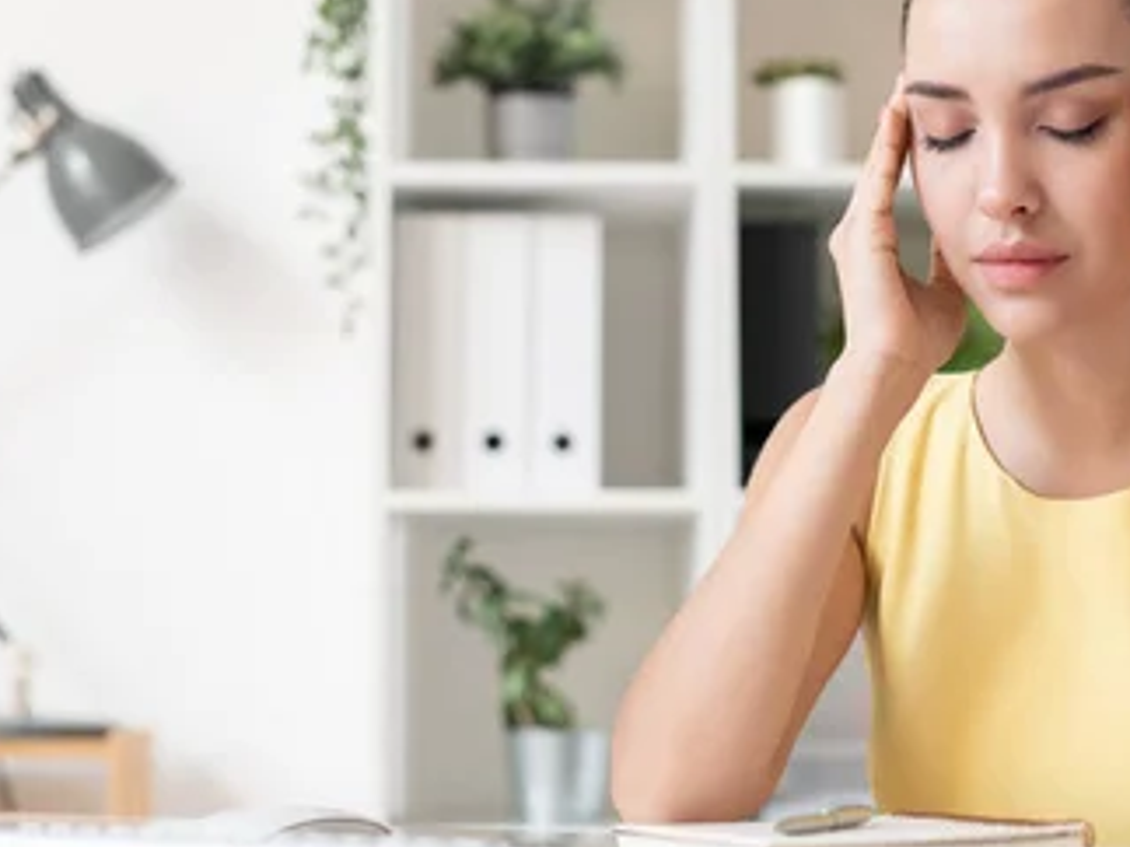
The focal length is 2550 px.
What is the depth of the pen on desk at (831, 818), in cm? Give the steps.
Edges: (774, 828), (876, 813)
Actual size ≈ 4.3 cm
Size in the image = √((876 - 774)² + (828 - 813)²) = 103 px
Distance from the camera = focal length × actual size / size in the image = 2550 × 4.3 / 103 = 106.5 cm
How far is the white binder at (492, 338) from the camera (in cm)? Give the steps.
Edges: (499, 214), (494, 494)
Actual size ≈ 30.6 cm
Size in the image = √((499 - 494)² + (494 - 214)²) = 280 px
Distance from the camera = focal length × actual size / size in the image = 2550 × 30.6 / 280 = 278.7 cm
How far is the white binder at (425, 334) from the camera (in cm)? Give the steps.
Edges: (428, 213), (428, 489)
Actual size ≈ 30.1 cm
Size in the image = 489 - 213 = 276 px
Distance from the camera = focal length × actual size / size in the image = 2550 × 30.1 / 276 = 278.1 cm
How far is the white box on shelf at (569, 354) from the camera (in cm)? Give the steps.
Edges: (566, 214), (566, 494)
Actual size ≈ 30.7 cm
Size in the image = 494 - 214 = 280 px
Distance from the camera = focal length × actual size / size in the image = 2550 × 30.7 / 280 = 279.6 cm
